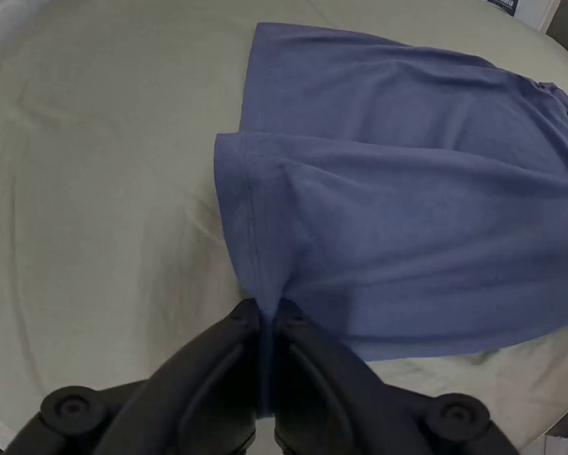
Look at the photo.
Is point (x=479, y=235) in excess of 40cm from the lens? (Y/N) N.
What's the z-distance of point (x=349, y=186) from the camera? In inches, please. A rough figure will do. Approximately 7in.
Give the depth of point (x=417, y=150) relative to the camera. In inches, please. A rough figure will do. Approximately 7in.
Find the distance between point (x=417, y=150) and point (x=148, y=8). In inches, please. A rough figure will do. Approximately 18in.
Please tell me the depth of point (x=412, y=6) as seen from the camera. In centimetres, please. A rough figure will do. Approximately 37cm.
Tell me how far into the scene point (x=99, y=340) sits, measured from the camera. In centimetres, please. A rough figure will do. Approximately 13cm.
